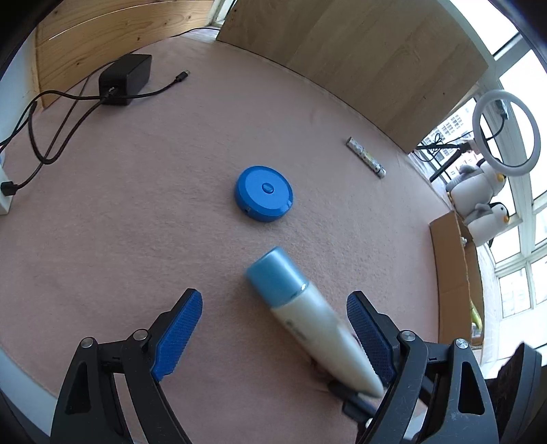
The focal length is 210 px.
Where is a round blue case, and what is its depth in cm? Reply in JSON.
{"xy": [264, 193], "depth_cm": 16.8}
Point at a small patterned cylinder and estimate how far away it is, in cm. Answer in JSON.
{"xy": [367, 157], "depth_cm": 29.2}
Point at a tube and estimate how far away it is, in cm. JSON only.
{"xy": [308, 321], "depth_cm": 12.1}
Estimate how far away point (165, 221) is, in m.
0.137
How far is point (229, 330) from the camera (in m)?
0.128
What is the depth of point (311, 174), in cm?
22.4
